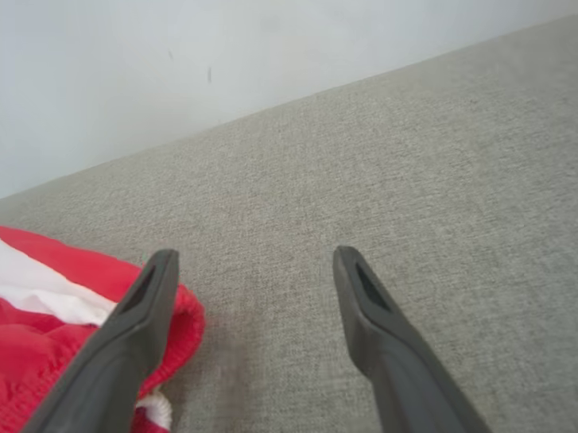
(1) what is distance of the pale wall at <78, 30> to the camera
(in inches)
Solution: 17.2 inches
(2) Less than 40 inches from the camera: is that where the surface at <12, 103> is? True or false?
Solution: True
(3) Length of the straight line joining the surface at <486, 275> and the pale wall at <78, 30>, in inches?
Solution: 19.0 inches
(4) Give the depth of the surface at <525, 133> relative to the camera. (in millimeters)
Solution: 188 millimeters
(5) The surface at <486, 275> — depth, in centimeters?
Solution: 13.6 centimeters
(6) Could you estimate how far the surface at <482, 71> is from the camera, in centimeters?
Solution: 25.3 centimeters
